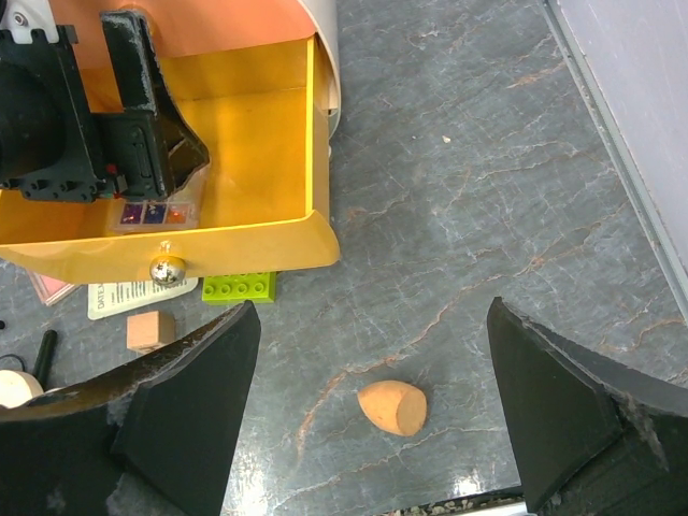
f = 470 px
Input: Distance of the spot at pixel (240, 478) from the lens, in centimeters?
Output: Roughly 38.9 centimeters.
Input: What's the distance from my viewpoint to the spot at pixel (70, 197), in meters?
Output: Roughly 0.284 meters.
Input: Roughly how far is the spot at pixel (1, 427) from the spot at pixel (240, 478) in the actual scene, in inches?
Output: Roughly 14.9 inches.
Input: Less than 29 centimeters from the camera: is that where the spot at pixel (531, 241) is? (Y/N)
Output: N.
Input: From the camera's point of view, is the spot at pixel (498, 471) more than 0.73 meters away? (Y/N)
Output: N.
